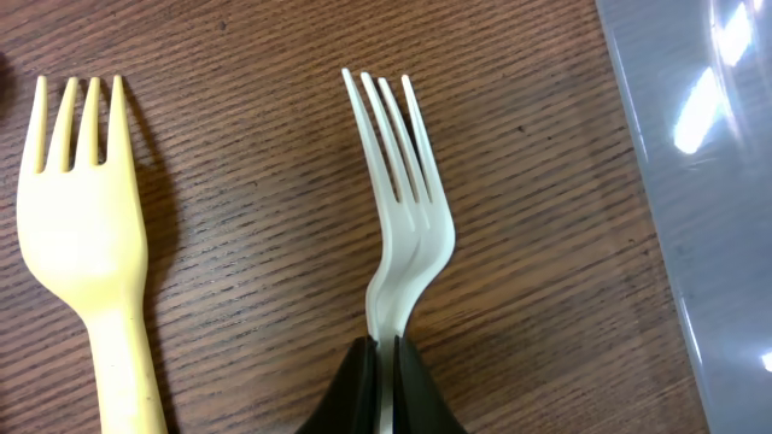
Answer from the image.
left or right of the jaws: the yellow fork at (79, 211)

left

please estimate depth for the white fork at (414, 211)
(Unit: inches) A rough figure will do. Just the number.

4

